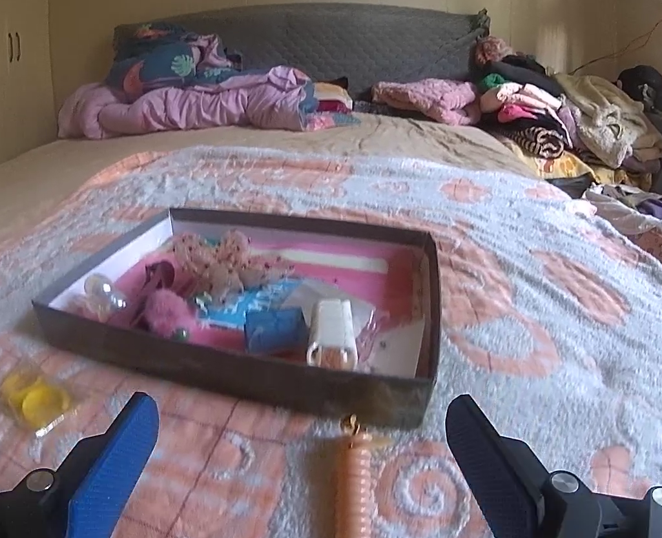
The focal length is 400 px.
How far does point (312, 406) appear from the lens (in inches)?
8.70

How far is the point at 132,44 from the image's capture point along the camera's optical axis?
149.2cm

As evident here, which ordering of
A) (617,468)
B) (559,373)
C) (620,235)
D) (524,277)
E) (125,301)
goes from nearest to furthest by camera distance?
(617,468), (559,373), (125,301), (524,277), (620,235)

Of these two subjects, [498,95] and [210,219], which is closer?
[210,219]

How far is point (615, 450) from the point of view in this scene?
0.188m

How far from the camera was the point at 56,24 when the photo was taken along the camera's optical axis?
6.403ft

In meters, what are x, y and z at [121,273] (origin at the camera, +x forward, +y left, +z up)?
(0.359, 0.210, -0.002)

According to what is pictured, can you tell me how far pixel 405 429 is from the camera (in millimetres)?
216

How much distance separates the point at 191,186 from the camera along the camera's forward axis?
0.638 metres

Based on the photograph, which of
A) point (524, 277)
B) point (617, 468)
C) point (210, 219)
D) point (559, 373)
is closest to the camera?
point (617, 468)

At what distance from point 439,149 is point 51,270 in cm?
97.8

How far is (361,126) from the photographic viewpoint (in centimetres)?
138.1

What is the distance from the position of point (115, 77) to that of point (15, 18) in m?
1.547

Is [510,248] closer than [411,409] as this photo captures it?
No

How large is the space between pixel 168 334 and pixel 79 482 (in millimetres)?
207

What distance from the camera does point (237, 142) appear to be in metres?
1.060

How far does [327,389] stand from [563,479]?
0.157 metres

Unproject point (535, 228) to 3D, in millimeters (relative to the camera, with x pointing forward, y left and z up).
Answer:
(538, -307, 64)

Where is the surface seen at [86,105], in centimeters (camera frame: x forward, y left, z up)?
(133.0, 100.2, 70.7)

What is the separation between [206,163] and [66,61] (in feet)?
8.131

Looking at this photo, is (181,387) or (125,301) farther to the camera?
(125,301)

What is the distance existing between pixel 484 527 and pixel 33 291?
43.4cm

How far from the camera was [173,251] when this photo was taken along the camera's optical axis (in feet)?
1.362
